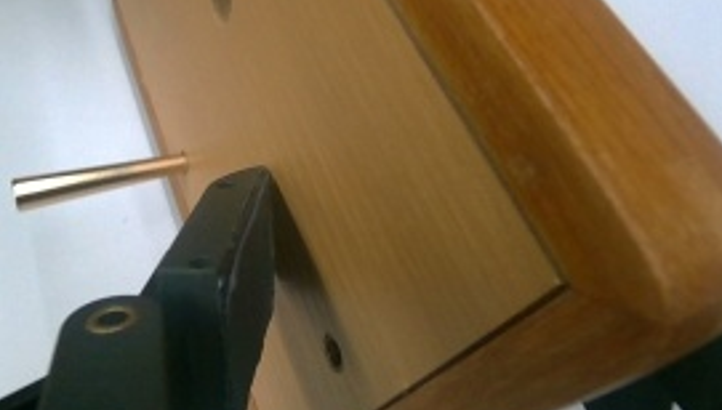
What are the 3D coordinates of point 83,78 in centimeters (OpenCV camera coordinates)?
(-9.7, -4.4, 19.7)

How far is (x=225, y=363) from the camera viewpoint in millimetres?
70

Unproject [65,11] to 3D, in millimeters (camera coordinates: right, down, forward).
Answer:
(-111, -72, 209)

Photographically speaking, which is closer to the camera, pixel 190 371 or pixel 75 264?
pixel 190 371

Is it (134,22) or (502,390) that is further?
(134,22)

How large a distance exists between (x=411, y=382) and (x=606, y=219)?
37mm

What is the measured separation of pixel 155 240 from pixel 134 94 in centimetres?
5.4

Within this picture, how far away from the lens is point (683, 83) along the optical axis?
0.575 ft

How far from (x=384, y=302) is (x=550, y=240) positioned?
0.029 meters

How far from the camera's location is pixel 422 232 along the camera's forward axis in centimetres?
6.2

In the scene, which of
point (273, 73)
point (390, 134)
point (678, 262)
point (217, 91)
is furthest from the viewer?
point (217, 91)

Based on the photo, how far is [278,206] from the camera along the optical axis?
9.5 centimetres

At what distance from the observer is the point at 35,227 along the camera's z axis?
17.9 centimetres

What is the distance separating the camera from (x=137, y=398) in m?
0.056

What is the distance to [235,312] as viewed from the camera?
2.88 inches

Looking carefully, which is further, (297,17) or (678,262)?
(297,17)

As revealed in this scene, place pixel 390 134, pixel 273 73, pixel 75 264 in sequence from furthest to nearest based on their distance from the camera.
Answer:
pixel 75 264
pixel 273 73
pixel 390 134

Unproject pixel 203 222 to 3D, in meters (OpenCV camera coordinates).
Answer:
(-0.022, 0.002, 0.082)

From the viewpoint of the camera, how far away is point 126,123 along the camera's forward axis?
0.189 meters

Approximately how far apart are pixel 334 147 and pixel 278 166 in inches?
0.79

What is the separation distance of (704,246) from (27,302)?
0.180 meters

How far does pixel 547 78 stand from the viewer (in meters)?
0.047

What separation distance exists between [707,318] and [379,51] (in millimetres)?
39
